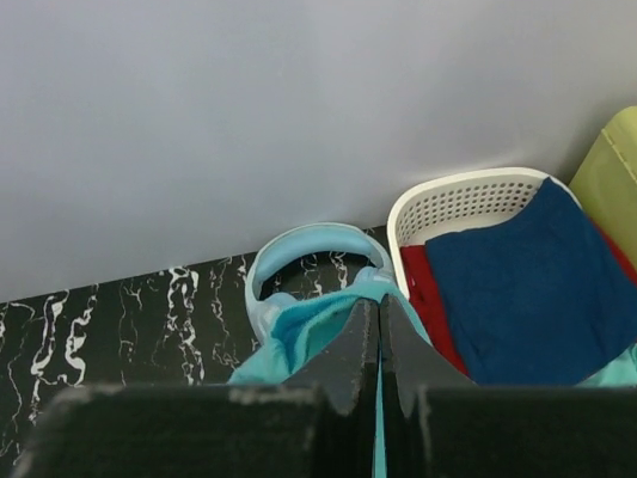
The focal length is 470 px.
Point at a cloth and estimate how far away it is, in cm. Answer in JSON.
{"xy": [426, 302], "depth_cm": 52.1}
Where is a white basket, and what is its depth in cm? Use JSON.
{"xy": [477, 198], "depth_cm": 62.5}
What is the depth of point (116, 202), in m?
0.494
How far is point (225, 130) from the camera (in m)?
0.444
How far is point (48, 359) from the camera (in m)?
0.571
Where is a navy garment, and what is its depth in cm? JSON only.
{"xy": [543, 306], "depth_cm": 51.4}
